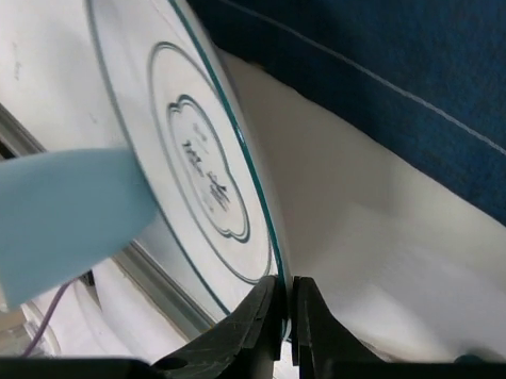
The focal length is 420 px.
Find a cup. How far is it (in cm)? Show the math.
Pixel: (37, 218)
Edges: (24, 158), (81, 273)
Span in the image = sqrt((81 - 24)**2 + (273 - 158)**2) = 128 px
Real span ~ 7.5 cm
Distance = focal length * real span / span in the image = 420 * 7.5 / 128 = 24.6 cm
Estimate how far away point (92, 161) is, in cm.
25.5
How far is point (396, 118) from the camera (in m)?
0.139
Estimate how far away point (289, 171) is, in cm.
18.7
